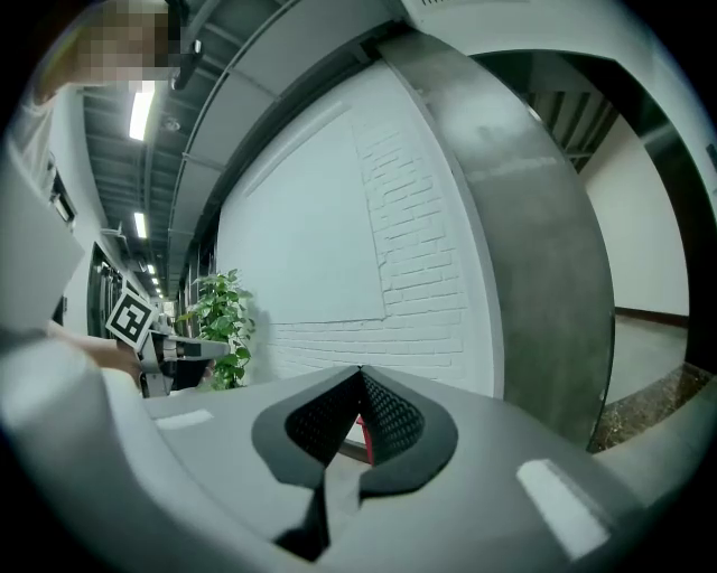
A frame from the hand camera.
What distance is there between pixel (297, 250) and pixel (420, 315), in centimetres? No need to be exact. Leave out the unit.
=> 95
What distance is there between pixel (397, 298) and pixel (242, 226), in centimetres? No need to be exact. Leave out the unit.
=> 215
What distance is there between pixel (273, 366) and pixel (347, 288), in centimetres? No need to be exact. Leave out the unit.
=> 113
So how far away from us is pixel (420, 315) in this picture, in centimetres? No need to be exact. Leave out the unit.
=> 73
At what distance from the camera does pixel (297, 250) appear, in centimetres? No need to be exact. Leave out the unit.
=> 119
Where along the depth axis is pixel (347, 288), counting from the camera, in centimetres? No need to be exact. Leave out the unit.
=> 94
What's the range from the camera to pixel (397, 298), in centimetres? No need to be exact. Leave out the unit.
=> 79
